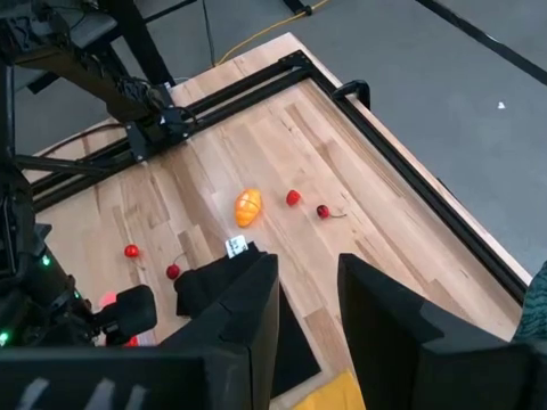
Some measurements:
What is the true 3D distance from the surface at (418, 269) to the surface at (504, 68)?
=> The 3D distance between the surface at (418, 269) and the surface at (504, 68) comes to 1.8 metres.
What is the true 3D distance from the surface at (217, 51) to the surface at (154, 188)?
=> The 3D distance between the surface at (217, 51) and the surface at (154, 188) comes to 1.9 metres.
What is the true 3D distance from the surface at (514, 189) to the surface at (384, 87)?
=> The 3D distance between the surface at (514, 189) and the surface at (384, 87) comes to 0.8 metres.
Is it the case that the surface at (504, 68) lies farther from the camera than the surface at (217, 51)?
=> no
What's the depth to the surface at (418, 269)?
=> The surface at (418, 269) is at a depth of 0.6 metres.
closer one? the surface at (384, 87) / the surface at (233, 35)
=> Of the two, the surface at (384, 87) and the surface at (233, 35), the one nearest the camera is the surface at (384, 87).
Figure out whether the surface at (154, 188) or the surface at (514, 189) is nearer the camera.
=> Of the two, the surface at (514, 189) and the surface at (154, 188), the one nearest the camera is the surface at (154, 188).
